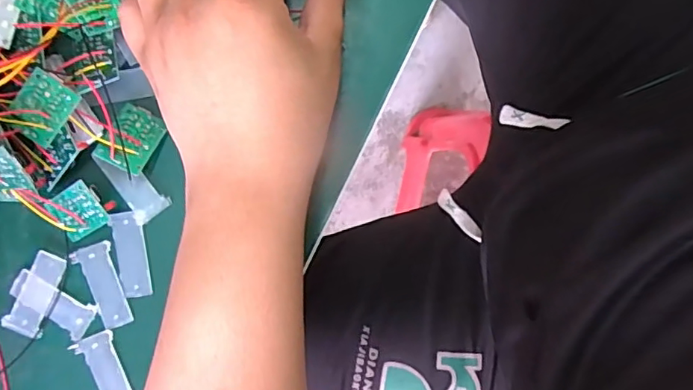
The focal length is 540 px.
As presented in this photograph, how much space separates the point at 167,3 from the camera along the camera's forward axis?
9.52 inches

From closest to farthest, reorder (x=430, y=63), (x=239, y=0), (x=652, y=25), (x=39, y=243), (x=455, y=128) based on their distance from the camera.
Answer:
(x=239, y=0), (x=39, y=243), (x=652, y=25), (x=455, y=128), (x=430, y=63)

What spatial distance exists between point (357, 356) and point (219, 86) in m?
0.283

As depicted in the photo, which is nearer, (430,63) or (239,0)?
(239,0)

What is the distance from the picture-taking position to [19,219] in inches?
11.55

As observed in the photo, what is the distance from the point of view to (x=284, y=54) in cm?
23.4

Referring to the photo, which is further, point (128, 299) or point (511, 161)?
point (511, 161)

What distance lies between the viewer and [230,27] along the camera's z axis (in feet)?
0.734

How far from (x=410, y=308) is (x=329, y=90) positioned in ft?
0.811

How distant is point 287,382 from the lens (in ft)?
0.835

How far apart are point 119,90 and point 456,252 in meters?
0.300

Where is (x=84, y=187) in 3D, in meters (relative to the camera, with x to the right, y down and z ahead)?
(-0.137, -0.004, 0.274)

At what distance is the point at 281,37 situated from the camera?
0.232 meters

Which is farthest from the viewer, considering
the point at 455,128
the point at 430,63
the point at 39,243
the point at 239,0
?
the point at 430,63

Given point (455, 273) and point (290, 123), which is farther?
point (455, 273)

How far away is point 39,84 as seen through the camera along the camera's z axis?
0.265m

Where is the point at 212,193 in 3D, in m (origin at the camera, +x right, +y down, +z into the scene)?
(-0.062, -0.001, 0.249)

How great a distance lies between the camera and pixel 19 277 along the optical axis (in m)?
0.293

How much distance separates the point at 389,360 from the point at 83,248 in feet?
0.832

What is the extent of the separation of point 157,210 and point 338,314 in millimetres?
209

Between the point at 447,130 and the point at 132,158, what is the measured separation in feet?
2.213

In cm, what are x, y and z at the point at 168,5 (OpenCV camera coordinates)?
(-8.1, -8.6, 24.1)

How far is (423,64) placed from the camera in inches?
39.69
